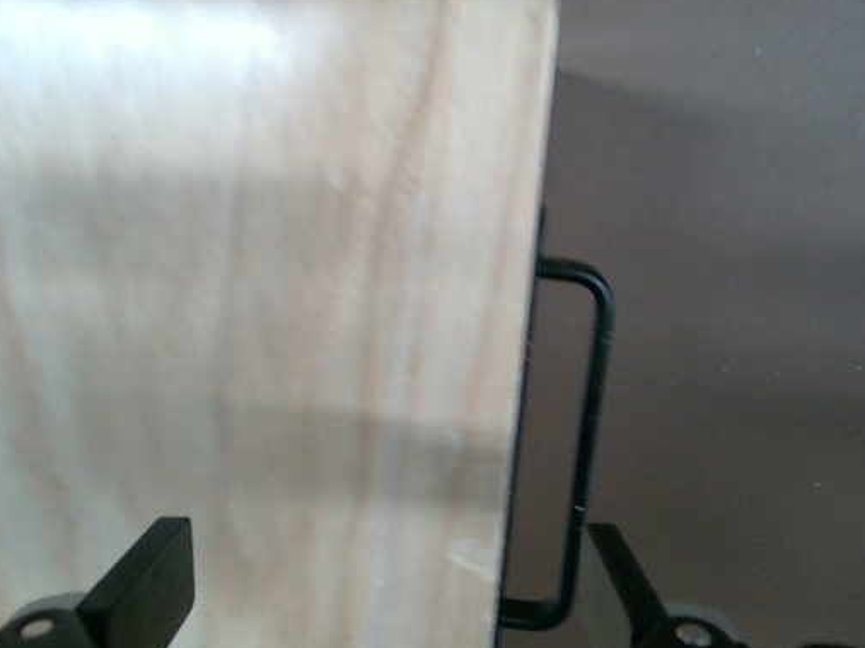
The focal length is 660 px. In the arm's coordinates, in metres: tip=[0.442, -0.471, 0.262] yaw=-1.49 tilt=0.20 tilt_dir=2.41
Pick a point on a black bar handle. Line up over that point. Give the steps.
Black bar handle: pixel (587, 440)
Where the gripper would land: (425, 453)
Offset right in the picture ~ 0.058 m
Offset up in the picture ~ -0.015 m
Picture right, in the arm's axes = (cos(yaw), sin(yaw)) = (cos(-1.49), sin(-1.49)) = (0.081, -0.997)
Picture up, in the arm's axes = (-sin(yaw), cos(yaw)) = (0.997, 0.081)
Move = offset right * picture right + offset up * picture up = 0.058 * (0.081, -0.997) + (-0.015) * (0.997, 0.081) = (-0.010, -0.059) m
Goal = tip + move = (0.442, -0.471) + (-0.010, -0.059) = (0.432, -0.530) m
Length of the move = sqrt((-0.010)**2 + (-0.059)**2) = 0.060 m
Lined up before the move (within 0.02 m)? 0.060 >= 0.02, so no
